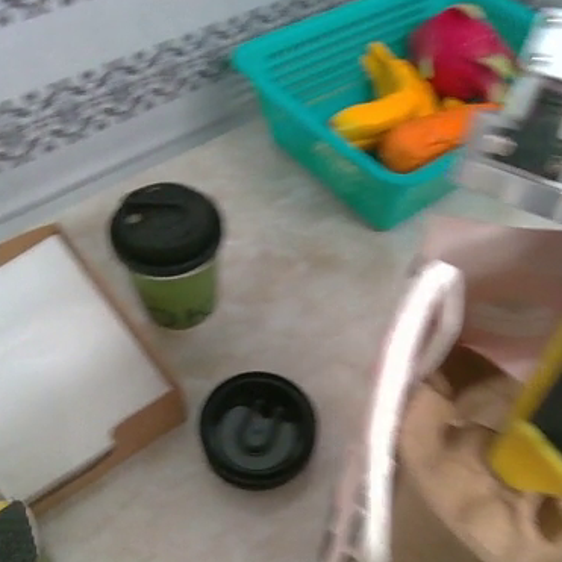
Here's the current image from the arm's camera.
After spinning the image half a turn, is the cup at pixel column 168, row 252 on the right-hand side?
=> yes
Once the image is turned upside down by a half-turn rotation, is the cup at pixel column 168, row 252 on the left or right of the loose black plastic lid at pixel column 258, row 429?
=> right
